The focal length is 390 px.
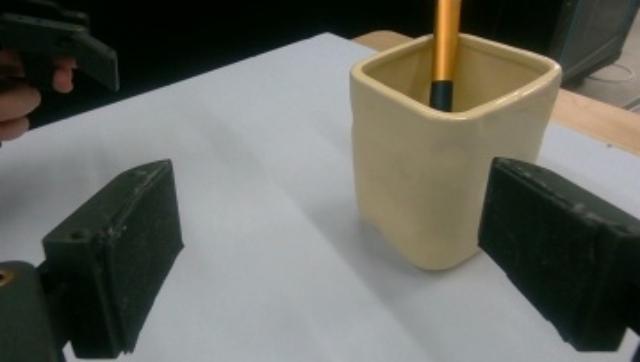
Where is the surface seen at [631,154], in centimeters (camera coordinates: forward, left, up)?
(30.9, -24.0, 2.0)

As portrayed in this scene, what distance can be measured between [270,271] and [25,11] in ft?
0.767

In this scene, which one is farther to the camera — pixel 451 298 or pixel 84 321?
pixel 451 298

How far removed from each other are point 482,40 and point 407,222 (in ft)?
0.367

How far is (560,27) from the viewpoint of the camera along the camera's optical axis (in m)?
1.363

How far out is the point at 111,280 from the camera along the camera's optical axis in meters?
0.065

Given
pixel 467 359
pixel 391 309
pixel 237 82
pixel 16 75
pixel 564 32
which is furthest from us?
pixel 564 32

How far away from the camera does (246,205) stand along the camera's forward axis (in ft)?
0.990

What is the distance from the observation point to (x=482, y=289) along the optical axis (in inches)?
8.86

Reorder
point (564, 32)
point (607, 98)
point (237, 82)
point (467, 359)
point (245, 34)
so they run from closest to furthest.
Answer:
point (467, 359), point (237, 82), point (245, 34), point (564, 32), point (607, 98)

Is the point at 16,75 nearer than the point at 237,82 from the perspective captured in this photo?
Yes

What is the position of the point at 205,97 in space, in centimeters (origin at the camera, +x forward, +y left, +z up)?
(45.8, 13.6, 10.0)

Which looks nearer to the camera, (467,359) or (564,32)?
(467,359)

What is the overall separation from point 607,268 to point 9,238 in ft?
1.234

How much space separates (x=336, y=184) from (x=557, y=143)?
18.6 cm

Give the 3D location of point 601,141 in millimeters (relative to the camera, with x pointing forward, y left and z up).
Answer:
(357, -251, 35)

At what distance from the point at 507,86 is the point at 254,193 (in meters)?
0.193

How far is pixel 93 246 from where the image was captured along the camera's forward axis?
0.204 ft

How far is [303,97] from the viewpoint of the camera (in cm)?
43.7

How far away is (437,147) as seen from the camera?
0.575 ft

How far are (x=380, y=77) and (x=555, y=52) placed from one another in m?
1.511

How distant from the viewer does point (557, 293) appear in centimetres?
7.8

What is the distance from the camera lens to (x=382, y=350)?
0.202 m
